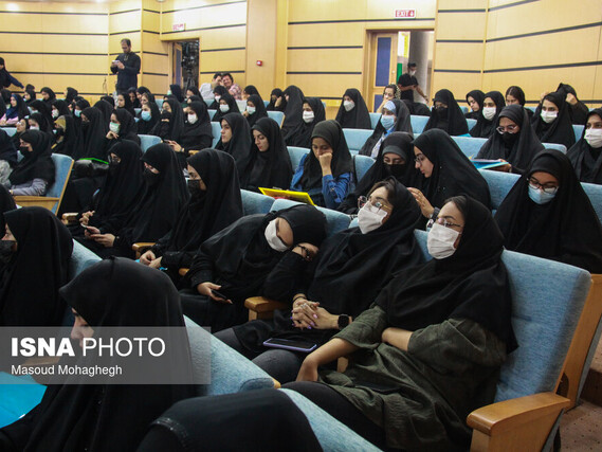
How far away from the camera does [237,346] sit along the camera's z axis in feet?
7.34

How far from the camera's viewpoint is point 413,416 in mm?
1552

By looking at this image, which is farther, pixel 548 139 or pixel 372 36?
pixel 372 36

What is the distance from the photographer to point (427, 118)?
5.73 metres

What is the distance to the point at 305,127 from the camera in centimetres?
627

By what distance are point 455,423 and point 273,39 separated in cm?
911

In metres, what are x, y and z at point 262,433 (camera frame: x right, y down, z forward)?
(-0.05, 0.29, 0.79)

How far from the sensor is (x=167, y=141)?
590 cm

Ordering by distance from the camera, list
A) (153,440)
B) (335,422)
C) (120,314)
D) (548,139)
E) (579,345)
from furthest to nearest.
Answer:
1. (548,139)
2. (579,345)
3. (120,314)
4. (335,422)
5. (153,440)

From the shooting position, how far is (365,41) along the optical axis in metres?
9.07

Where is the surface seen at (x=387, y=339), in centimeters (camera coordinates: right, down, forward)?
(29, 38, 186)

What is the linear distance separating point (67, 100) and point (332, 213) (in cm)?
926

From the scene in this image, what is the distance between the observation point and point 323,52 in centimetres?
948

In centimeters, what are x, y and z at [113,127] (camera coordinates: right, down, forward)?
(-213, -112, 635)

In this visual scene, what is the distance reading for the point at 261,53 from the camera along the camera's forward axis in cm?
984

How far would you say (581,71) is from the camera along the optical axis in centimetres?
610

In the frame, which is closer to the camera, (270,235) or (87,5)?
(270,235)

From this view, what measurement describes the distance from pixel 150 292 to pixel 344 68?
8.64 meters

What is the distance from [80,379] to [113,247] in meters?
2.57

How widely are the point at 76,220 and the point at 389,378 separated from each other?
319 cm

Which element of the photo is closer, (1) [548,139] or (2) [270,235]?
(2) [270,235]

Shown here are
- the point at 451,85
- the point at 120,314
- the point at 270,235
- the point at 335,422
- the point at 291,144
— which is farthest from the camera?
the point at 451,85

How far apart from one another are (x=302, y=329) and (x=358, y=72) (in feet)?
25.2
